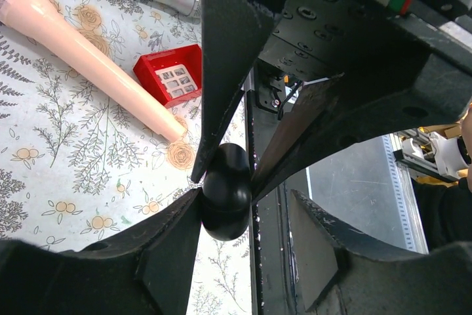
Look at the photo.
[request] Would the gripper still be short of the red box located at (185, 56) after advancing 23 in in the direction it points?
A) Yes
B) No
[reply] B
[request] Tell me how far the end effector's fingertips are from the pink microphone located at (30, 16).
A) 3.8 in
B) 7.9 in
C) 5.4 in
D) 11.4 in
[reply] D
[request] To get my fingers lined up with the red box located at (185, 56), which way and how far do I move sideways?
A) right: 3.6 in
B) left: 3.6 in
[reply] B
